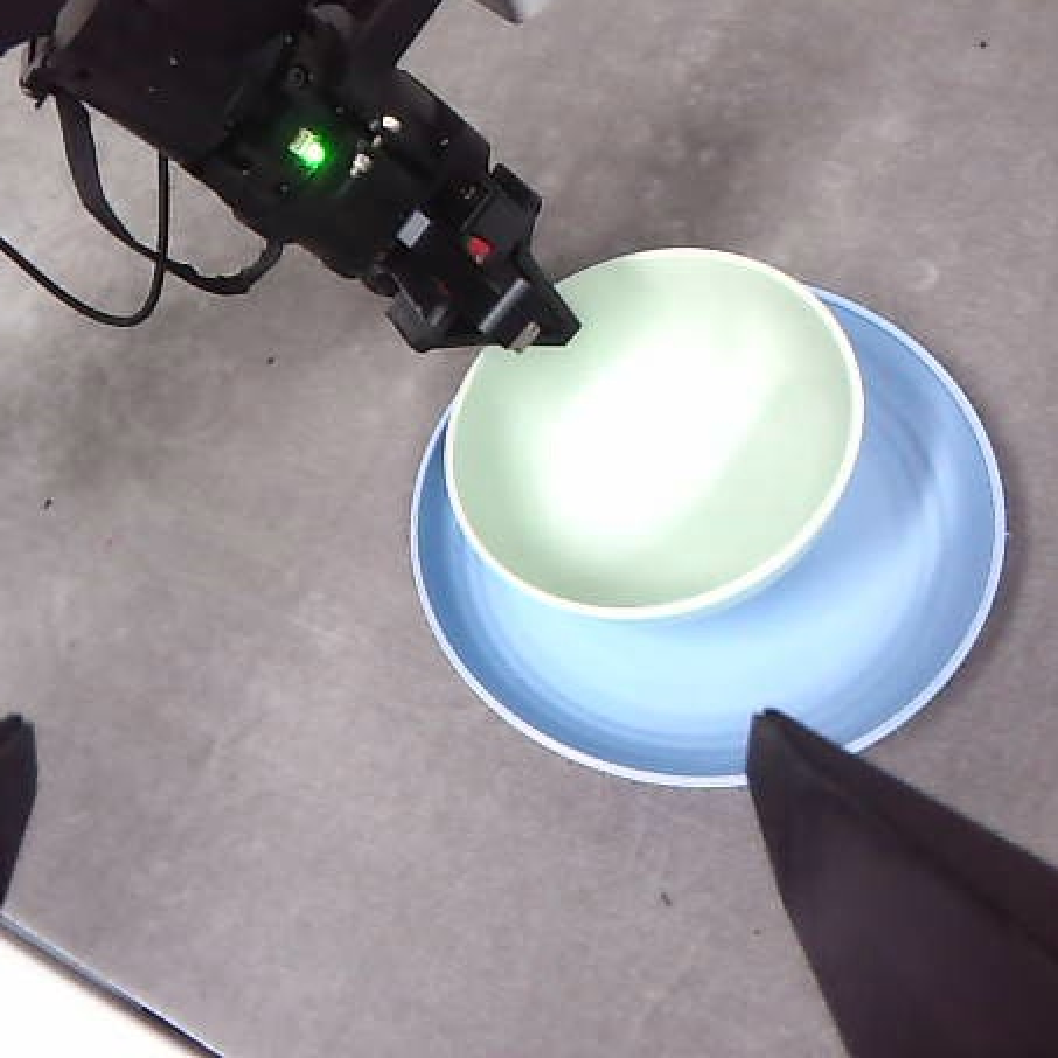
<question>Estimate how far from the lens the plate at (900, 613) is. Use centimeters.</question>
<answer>about 35.4 centimeters</answer>
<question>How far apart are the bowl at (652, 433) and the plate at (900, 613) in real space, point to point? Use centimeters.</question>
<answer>about 10.5 centimeters</answer>
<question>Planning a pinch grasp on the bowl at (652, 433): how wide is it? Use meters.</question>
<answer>about 0.139 meters</answer>
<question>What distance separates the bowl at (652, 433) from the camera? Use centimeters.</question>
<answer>about 39.9 centimeters</answer>
